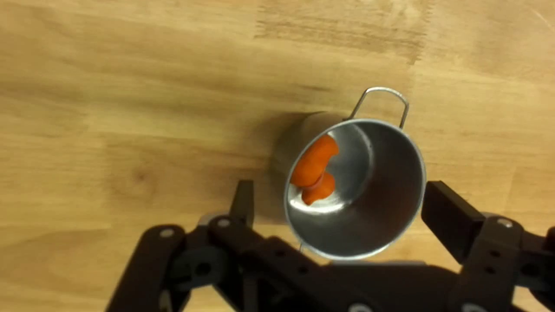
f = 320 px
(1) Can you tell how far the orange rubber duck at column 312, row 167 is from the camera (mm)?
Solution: ~233 mm
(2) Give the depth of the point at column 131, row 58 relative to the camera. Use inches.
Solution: ~8.5 in
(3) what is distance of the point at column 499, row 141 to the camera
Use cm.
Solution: ~29.3 cm
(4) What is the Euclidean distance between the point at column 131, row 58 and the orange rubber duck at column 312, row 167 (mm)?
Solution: ~146 mm
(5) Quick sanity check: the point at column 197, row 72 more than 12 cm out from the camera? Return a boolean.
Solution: true
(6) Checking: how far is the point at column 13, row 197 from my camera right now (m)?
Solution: ~0.225 m
